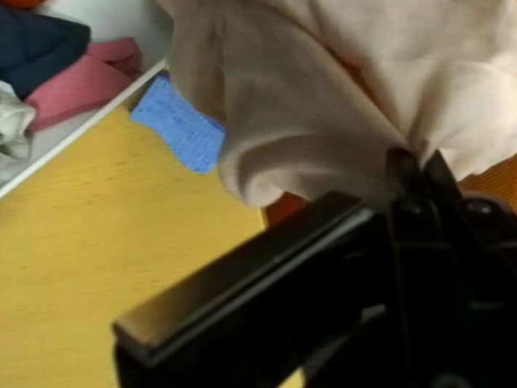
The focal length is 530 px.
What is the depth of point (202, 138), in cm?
59.1
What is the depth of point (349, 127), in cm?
17.1
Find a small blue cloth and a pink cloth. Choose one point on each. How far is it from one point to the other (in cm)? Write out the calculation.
Small blue cloth: at (180, 122), depth: about 58.5 cm
Pink cloth: at (85, 83), depth: about 54.6 cm
Gap in the image plane: about 9.5 cm
Depth gap = 58.5 - 54.6 = 3.9 cm
Total distance = sqrt(gap in the image plane^2 + depth gap^2) = sqrt(9.5^2 + 3.9^2) = 10.3 cm
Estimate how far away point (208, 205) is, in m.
0.640
